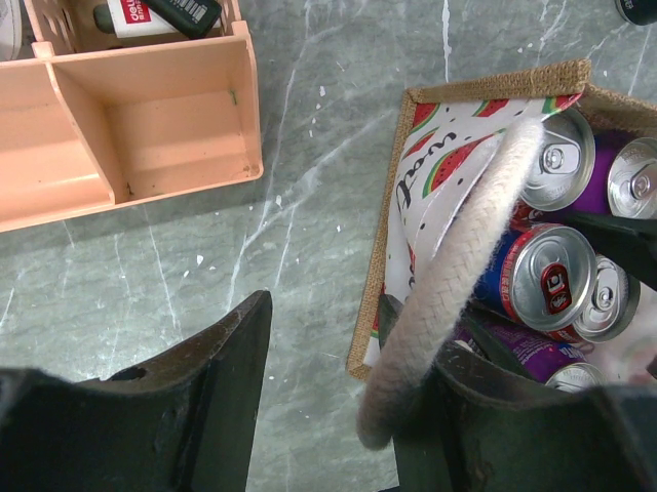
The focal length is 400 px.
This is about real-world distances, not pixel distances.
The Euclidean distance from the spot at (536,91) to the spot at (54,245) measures 28.1 cm.
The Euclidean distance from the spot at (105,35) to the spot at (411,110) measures 20.4 cm.
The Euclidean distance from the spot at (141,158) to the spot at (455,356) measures 23.4 cm.
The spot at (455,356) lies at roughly 8.7 cm from the camera.
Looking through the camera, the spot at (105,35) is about 23.4 cm away.
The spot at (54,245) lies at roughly 24.5 cm from the camera.
